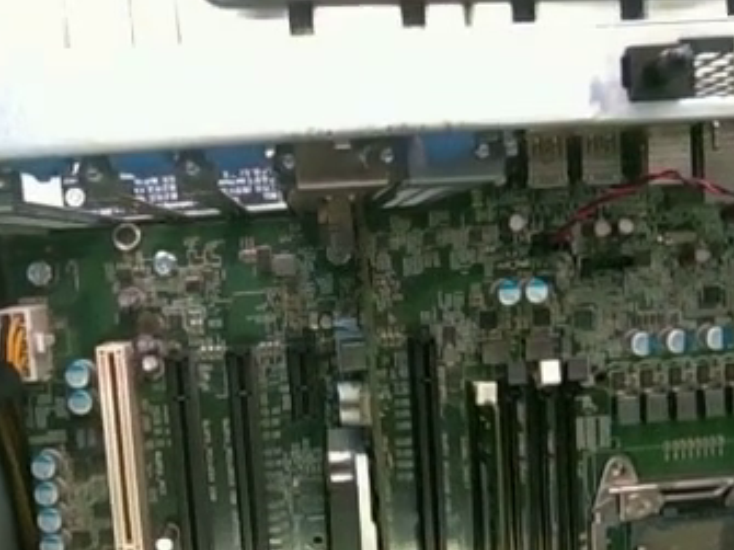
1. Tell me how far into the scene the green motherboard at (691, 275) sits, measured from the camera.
roughly 303 millimetres
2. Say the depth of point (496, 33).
roughly 145 millimetres
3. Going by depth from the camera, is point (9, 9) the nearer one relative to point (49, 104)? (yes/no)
no
